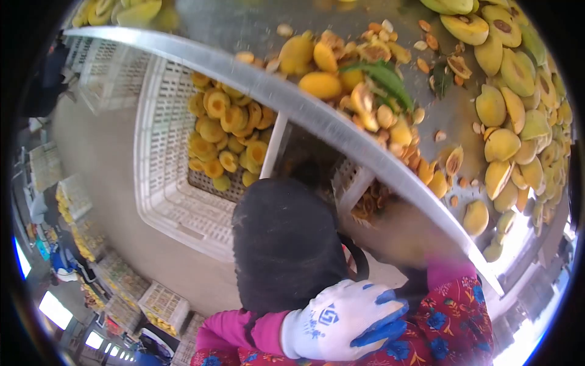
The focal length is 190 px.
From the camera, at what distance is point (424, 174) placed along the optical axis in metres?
0.162

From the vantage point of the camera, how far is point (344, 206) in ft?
1.163

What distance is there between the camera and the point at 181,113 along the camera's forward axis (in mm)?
457

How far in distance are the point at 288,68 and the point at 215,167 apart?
1.714ft

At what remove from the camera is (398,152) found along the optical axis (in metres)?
0.150

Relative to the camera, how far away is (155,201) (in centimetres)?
45.6

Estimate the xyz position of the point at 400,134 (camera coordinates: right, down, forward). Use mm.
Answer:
(94, -47, 148)

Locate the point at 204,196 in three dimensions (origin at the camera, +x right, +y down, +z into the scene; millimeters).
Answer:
(-338, 34, 618)

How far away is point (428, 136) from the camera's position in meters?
0.170

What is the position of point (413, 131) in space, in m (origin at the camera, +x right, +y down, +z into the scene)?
(0.123, -0.059, 0.165)

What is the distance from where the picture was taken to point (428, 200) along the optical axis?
142 mm

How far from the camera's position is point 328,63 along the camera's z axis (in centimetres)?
13.3

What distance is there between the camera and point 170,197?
53.6cm

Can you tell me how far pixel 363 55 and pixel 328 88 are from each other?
5.5 centimetres
